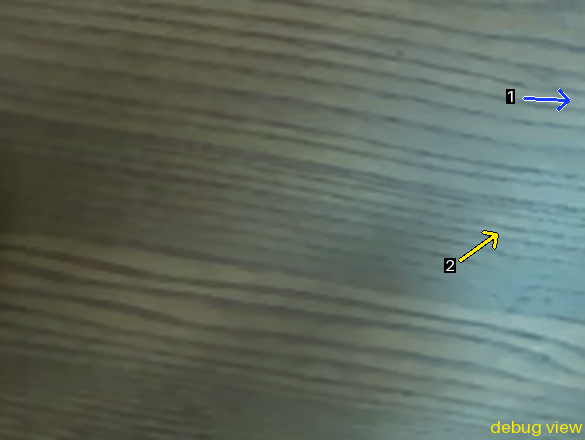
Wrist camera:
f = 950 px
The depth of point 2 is 33.1cm.
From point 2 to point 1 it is 5.5cm.
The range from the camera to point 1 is 33.0cm.
